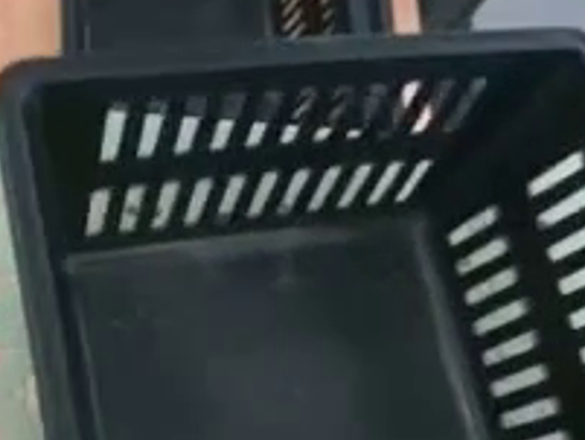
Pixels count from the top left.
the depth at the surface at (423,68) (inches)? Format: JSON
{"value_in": 7.2}

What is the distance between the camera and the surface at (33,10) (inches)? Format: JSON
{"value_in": 15.4}

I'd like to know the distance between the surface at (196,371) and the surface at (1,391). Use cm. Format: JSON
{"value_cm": 4.0}

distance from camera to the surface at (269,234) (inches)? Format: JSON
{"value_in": 8.3}

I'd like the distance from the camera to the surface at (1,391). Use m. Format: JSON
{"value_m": 0.179}

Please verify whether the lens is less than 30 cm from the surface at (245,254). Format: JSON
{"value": true}

